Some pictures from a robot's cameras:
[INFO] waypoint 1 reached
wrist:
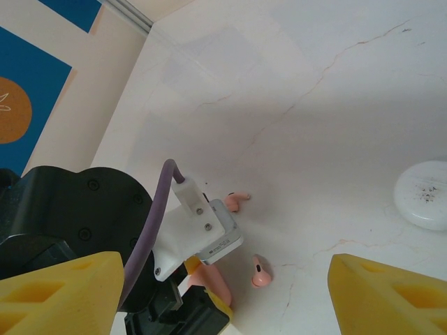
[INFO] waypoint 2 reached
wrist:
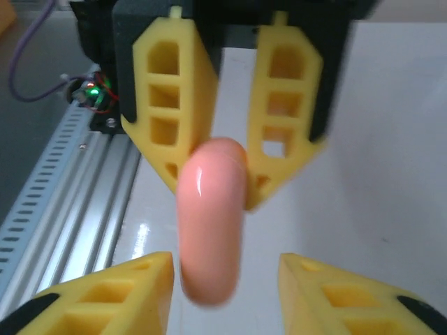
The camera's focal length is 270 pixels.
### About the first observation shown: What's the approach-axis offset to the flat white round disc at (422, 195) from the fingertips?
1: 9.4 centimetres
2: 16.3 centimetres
1

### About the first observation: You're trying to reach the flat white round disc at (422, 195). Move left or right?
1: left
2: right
2

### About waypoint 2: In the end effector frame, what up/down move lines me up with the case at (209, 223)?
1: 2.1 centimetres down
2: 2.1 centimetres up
2

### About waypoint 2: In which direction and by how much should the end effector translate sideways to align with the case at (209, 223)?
0.5 centimetres to the left.

